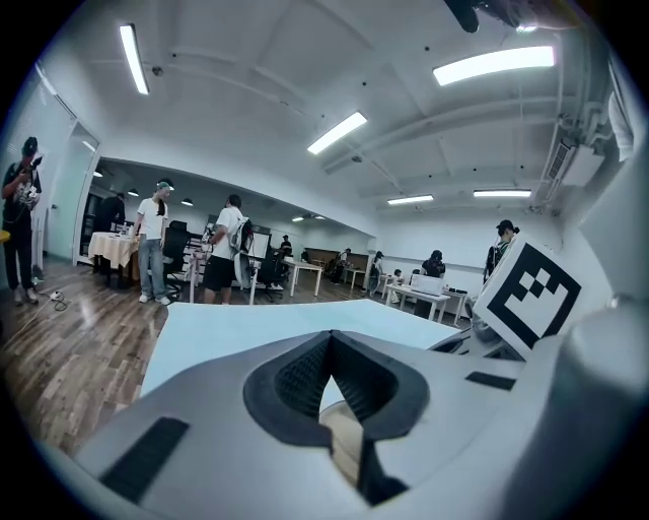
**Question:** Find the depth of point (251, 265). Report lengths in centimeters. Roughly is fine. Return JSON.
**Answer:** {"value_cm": 212}

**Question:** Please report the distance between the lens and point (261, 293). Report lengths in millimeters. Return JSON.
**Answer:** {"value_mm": 2839}

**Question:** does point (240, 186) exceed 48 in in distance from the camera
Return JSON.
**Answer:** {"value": true}

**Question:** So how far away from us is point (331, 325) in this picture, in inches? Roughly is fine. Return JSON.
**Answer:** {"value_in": 23}

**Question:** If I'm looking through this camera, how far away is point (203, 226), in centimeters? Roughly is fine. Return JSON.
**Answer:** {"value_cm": 484}

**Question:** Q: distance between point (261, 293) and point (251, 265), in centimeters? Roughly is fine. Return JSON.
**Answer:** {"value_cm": 95}

